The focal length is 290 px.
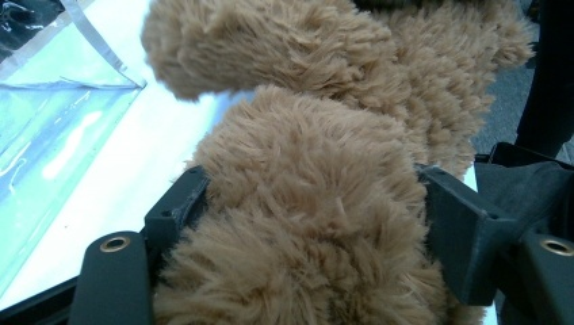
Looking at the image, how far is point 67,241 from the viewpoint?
0.708ft

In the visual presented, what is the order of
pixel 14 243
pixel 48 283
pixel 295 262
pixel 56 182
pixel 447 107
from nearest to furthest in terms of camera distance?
pixel 295 262 < pixel 447 107 < pixel 48 283 < pixel 14 243 < pixel 56 182

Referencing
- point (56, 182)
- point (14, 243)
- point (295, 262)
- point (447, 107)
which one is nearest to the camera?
point (295, 262)

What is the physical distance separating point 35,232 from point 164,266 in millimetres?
228

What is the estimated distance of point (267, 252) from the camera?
0.073 metres

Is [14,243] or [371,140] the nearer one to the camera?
[371,140]

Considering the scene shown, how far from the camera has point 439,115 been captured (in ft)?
0.389

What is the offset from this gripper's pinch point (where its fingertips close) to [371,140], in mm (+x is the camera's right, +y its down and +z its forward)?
(16, -14, -26)

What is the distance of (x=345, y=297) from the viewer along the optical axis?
2.89 inches

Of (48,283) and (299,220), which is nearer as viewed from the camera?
(299,220)

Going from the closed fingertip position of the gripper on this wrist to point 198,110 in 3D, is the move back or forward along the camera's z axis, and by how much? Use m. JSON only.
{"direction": "forward", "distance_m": 0.163}

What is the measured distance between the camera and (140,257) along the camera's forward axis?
6.1 centimetres

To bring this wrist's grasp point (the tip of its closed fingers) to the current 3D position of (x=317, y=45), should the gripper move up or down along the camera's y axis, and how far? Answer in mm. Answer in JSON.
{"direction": "up", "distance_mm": 47}

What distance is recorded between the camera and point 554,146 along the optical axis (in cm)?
42.4

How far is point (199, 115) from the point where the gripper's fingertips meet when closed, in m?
0.190

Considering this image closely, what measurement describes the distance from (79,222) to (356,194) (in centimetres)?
23.2

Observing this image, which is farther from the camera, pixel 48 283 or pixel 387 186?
pixel 48 283

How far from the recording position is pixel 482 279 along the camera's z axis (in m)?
0.072

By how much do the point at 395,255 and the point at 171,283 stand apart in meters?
0.057

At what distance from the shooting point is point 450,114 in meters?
0.120

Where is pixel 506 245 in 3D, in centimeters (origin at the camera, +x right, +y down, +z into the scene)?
(5.2, 2.0, 6.9)

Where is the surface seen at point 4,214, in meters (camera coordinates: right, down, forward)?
(-0.230, 0.042, 0.238)

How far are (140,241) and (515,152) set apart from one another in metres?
0.482

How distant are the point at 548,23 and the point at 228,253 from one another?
0.415 metres

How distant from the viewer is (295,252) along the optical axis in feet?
0.242

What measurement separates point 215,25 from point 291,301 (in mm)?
110

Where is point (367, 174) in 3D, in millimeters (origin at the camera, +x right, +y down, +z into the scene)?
(23, 3, 84)
